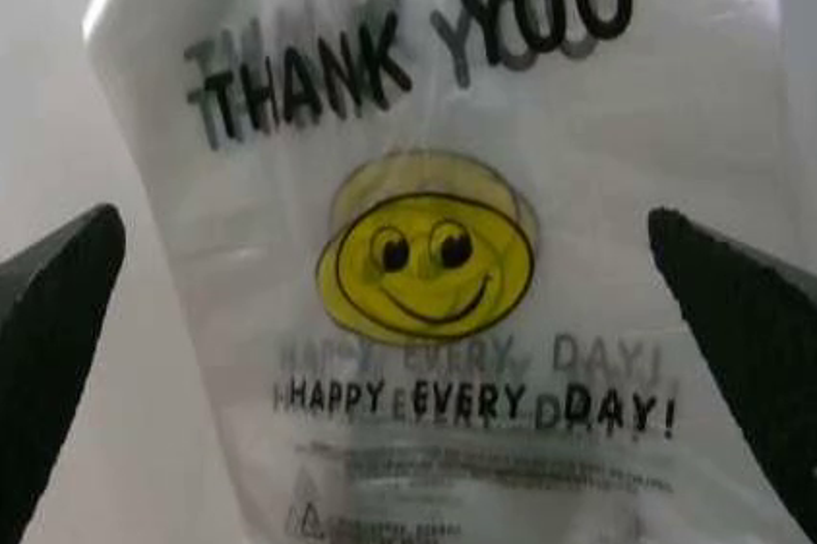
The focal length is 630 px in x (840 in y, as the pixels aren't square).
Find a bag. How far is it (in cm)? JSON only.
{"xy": [432, 18], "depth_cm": 28.4}
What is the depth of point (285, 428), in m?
0.39
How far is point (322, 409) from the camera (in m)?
0.37
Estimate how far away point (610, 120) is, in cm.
25.3
